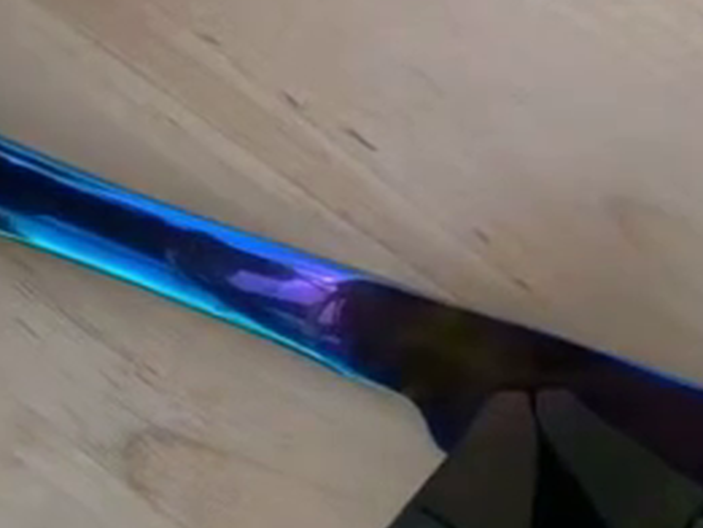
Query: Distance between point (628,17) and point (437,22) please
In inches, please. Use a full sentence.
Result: A straight line from point (628,17) to point (437,22) would be 0.9 in long.
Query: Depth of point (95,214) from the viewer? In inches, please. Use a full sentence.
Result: The range from the camera to point (95,214) is 4.5 in.
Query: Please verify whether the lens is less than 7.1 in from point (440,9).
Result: yes
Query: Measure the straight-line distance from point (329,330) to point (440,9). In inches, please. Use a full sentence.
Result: Point (440,9) lies at a distance from point (329,330) of about 1.6 in.
